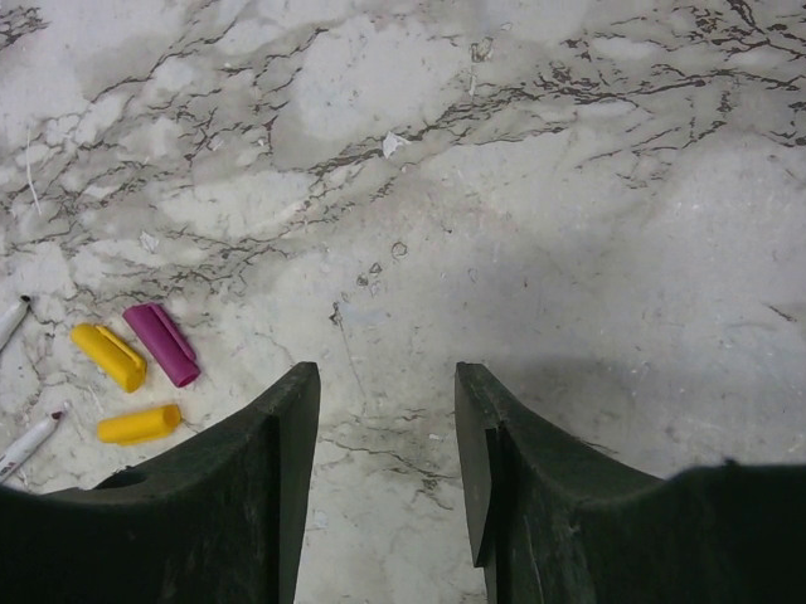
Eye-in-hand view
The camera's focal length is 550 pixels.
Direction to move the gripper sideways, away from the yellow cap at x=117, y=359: right.
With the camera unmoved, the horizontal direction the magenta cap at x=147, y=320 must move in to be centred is right.
